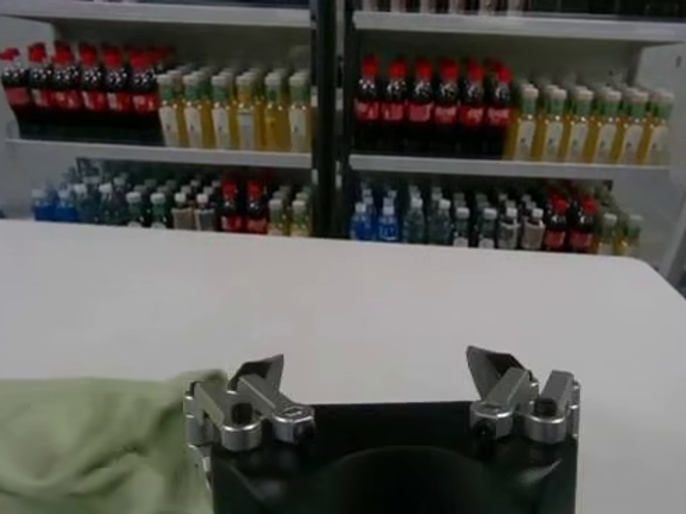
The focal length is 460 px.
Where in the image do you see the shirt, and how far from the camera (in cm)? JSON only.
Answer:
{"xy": [42, 442], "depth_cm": 33.3}

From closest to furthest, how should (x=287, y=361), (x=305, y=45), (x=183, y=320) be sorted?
(x=287, y=361) < (x=183, y=320) < (x=305, y=45)

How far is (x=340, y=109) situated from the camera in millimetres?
1168

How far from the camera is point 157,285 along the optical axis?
521 mm

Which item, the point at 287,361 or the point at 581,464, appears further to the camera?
the point at 287,361

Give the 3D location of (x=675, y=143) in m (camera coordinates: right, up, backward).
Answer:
(0.893, 0.305, -1.191)

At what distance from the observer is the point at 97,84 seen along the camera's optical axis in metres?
1.299

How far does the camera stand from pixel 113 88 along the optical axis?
1.297 m

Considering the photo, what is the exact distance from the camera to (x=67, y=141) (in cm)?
133.9

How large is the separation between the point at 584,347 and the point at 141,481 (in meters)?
0.390

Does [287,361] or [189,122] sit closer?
[287,361]

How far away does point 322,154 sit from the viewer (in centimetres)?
120.9

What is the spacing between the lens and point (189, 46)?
1481 mm

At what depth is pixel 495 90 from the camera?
3.957 feet

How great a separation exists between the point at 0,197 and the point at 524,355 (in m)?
1.657

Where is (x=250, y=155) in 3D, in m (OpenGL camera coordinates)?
(-0.253, 0.279, -1.297)

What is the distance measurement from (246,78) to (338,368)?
3.503ft

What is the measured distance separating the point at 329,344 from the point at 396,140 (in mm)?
960
